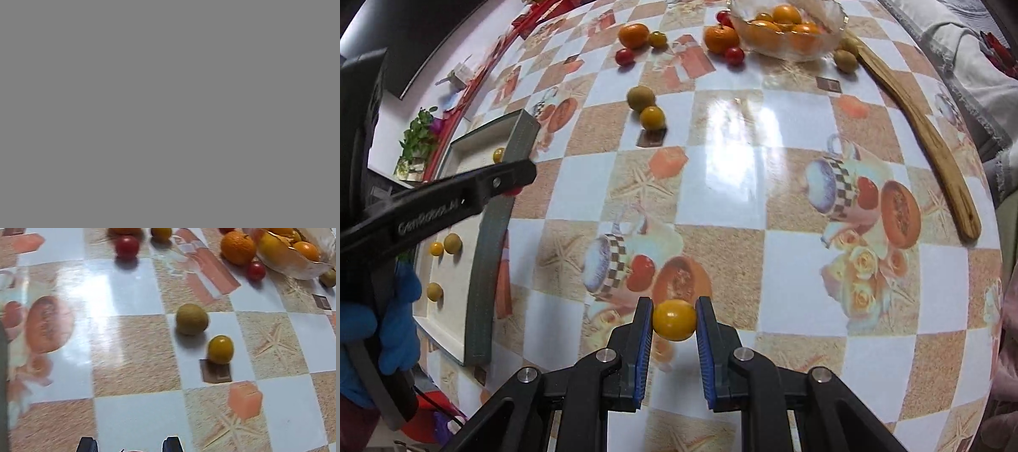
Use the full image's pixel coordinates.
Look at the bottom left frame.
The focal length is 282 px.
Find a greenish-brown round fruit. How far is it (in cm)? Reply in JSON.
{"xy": [191, 319], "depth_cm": 20.6}
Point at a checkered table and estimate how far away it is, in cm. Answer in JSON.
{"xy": [82, 317], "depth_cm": 22.0}
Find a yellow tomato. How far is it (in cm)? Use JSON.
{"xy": [220, 349], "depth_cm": 20.0}
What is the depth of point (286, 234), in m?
0.258
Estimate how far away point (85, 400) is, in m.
0.194
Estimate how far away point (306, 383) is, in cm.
21.6
